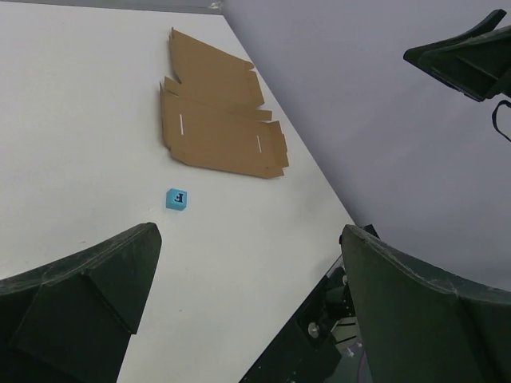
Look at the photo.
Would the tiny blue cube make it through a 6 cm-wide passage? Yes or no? Yes
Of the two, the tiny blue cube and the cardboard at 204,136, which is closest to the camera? tiny blue cube
